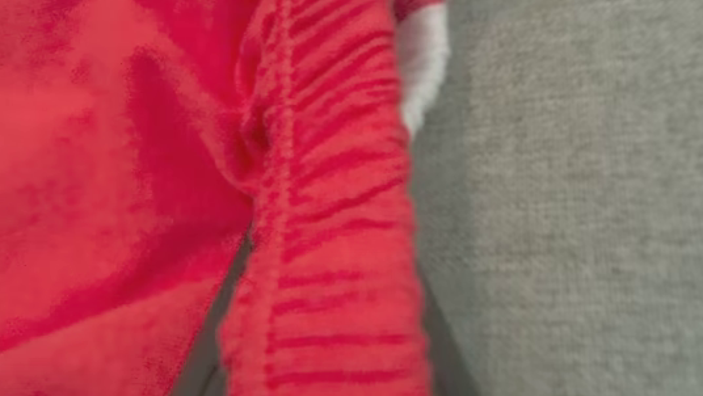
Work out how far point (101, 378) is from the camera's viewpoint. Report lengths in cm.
8.9 centimeters from the camera.

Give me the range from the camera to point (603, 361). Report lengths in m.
Approximately 0.083 meters.

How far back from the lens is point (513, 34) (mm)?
I'd estimate 108 millimeters.

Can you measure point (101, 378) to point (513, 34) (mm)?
The distance is about 83 millimeters.

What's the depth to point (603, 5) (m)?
Looks like 0.106 meters.

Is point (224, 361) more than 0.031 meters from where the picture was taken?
yes

